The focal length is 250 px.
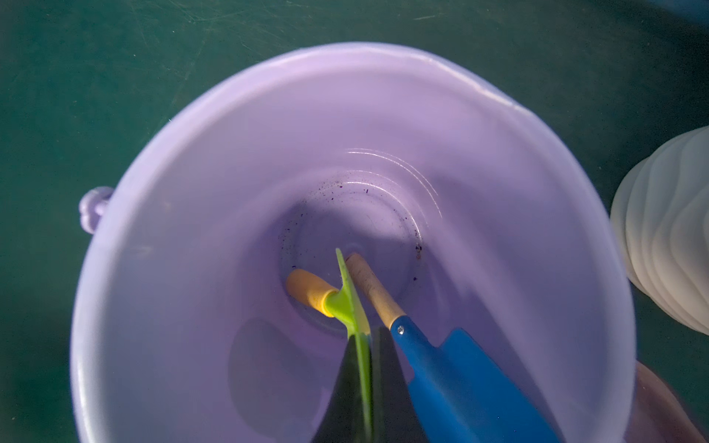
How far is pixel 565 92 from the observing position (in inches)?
11.24

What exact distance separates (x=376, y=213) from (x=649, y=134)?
332 millimetres

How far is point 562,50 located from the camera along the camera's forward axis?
0.941 ft

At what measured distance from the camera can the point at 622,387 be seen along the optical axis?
3.75 inches

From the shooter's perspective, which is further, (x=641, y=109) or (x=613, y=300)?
(x=641, y=109)

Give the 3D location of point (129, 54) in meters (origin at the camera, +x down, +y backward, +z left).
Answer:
(-0.154, -0.267, 0.244)

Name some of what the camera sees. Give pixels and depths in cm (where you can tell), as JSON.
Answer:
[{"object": "lime-green trowel", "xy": [347, 303]}, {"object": "blue trowel", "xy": [452, 368], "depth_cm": 13.6}]

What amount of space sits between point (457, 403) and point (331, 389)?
4.06 inches

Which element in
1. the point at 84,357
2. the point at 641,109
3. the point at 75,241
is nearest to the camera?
the point at 84,357

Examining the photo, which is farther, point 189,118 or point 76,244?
point 76,244

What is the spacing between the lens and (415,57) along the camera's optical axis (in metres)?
0.095

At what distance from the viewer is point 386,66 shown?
0.097 m

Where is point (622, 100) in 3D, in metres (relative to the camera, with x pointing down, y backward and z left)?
(-0.116, -0.288, -0.311)

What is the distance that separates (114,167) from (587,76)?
536 mm

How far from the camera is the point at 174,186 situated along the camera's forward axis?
100 millimetres

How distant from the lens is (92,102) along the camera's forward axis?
0.264 metres

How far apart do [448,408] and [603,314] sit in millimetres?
79

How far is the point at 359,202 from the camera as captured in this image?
26.4 cm
